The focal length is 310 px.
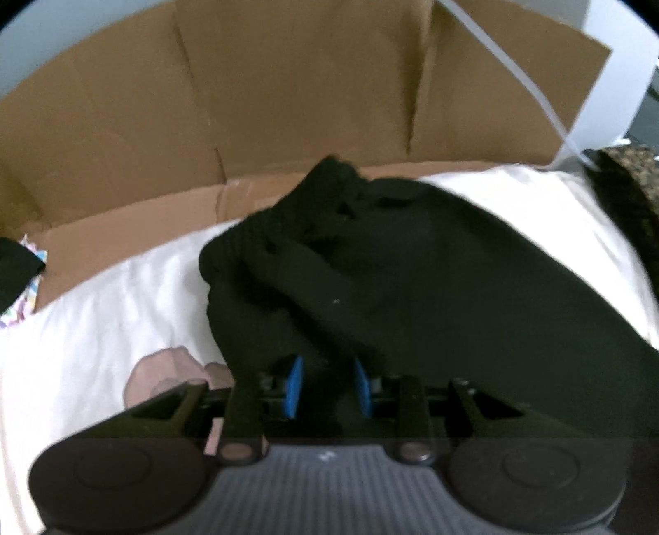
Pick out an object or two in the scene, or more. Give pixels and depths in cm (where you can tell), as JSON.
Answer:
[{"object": "white sheet", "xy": [103, 321], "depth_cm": 22.3}, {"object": "black garment", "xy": [433, 288]}]

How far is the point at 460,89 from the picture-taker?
0.769 feet

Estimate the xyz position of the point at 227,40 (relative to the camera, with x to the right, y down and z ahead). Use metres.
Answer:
(-0.087, -0.217, 0.188)

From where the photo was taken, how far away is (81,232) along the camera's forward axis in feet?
1.013

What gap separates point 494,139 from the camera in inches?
11.17

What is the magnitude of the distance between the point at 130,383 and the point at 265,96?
0.918 feet

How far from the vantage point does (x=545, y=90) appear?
216 millimetres

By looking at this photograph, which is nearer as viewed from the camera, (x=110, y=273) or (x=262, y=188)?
(x=110, y=273)

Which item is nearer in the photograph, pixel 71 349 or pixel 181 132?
pixel 71 349

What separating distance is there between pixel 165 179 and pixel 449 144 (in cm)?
33.1

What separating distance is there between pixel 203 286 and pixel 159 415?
0.176 meters

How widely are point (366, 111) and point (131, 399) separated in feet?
1.104

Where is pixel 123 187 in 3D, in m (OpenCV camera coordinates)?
(-0.255, -0.130, 0.305)

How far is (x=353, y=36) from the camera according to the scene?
0.198 m

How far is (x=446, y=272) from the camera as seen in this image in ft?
0.681

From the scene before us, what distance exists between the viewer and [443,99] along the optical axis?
0.814ft

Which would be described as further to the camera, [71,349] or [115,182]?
[115,182]

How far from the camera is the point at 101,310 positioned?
22.9 cm
